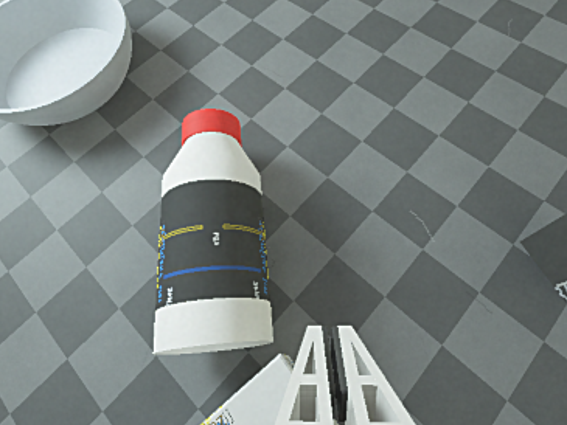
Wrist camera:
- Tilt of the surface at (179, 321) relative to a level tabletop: 19 deg
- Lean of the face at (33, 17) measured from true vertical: 22 deg
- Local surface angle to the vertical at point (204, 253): 84 deg
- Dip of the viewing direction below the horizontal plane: 68 deg
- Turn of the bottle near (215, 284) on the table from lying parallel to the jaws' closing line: 84 deg
